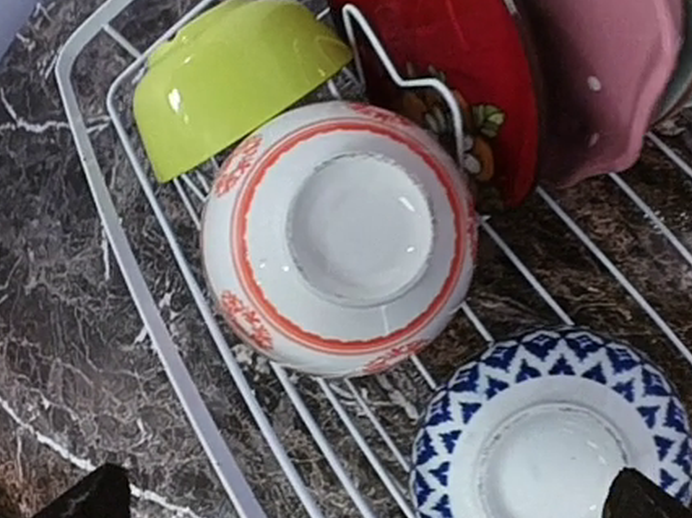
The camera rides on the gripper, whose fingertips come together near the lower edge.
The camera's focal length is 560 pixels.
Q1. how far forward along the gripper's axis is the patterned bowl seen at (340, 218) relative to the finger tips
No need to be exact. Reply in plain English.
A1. The forward offset of the patterned bowl seen at (340, 218) from the gripper's fingertips along the gripper's pointing direction is 9cm.

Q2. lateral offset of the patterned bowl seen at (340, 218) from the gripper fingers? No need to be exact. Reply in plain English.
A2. The lateral move that lines the hand up with the patterned bowl seen at (340, 218) is 1cm to the left.

